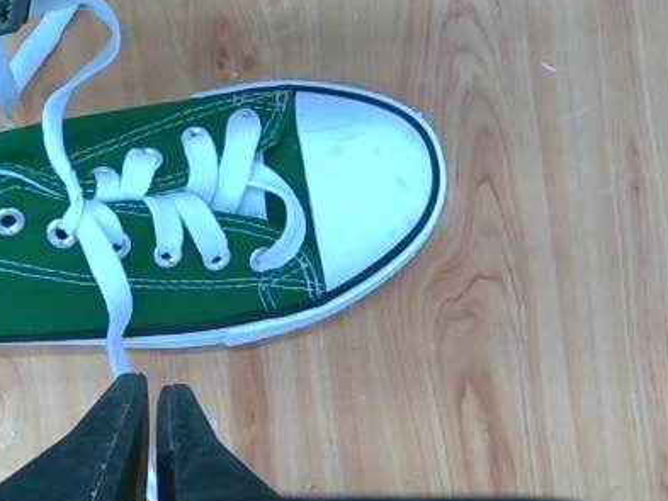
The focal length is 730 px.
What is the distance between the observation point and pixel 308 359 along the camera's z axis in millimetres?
294

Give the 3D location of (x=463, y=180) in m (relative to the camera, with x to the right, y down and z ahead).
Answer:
(0.051, -0.028, 0.323)

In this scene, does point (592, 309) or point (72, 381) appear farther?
point (592, 309)

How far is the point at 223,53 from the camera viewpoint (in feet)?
0.98

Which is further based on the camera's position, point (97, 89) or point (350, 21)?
point (350, 21)

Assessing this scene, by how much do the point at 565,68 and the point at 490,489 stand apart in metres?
0.18

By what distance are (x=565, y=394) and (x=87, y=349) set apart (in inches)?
7.81

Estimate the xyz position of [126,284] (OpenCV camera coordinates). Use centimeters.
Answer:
(-6.4, 1.0, 21.9)

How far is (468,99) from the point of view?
12.88 inches

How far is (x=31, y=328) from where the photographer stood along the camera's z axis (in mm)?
233

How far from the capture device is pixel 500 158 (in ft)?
1.08

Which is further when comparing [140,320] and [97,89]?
[97,89]

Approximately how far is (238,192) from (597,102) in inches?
7.05

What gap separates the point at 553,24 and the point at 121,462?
0.30 m

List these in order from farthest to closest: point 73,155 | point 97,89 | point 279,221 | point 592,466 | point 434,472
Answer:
point 592,466, point 434,472, point 97,89, point 279,221, point 73,155

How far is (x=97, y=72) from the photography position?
0.28 metres

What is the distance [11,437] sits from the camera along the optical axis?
0.838 ft

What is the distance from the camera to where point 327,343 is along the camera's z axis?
297 mm

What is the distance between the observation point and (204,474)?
0.09m

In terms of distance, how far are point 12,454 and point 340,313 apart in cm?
14.1

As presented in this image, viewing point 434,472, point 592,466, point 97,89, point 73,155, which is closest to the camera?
point 73,155

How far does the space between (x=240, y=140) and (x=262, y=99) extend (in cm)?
2.2

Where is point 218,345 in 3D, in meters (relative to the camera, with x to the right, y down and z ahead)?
(-0.046, 0.037, 0.284)
